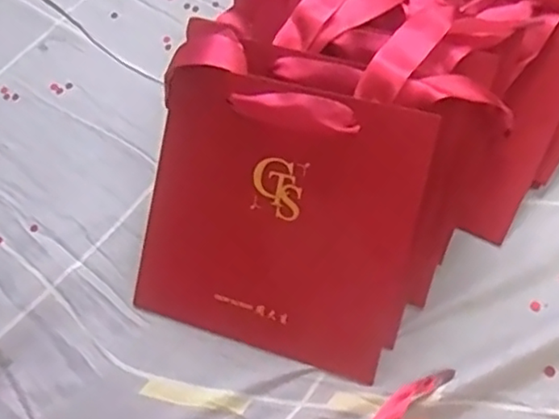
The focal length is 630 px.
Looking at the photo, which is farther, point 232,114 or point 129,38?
point 129,38

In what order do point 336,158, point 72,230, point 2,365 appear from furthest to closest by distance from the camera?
point 72,230, point 2,365, point 336,158

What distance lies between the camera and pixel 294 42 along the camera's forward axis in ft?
1.137

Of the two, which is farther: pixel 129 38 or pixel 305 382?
pixel 129 38

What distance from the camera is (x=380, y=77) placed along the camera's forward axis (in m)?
0.299

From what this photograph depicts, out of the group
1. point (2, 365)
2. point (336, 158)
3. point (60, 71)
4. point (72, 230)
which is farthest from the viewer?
point (60, 71)

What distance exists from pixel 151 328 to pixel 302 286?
91 millimetres

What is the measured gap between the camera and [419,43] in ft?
1.008

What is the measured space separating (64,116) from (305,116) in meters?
0.205

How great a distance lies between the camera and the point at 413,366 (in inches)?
12.59

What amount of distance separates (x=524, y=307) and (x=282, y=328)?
130 mm

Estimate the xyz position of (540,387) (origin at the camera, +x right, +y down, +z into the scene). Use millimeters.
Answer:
(129, 88, 310)

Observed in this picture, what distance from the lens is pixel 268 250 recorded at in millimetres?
321

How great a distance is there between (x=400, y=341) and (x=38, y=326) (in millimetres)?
199

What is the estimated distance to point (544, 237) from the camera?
353 millimetres

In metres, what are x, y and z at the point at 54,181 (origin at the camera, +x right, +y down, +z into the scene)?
(-0.149, -0.018, 0.415)

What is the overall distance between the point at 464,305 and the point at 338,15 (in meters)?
0.173

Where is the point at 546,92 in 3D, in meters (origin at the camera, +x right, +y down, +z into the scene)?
(0.155, -0.068, 0.363)

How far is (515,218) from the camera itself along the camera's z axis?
36.1 cm

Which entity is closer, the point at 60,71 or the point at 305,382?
the point at 305,382

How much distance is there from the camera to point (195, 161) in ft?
1.066

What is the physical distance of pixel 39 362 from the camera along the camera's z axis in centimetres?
34.1

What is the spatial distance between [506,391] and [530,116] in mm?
156
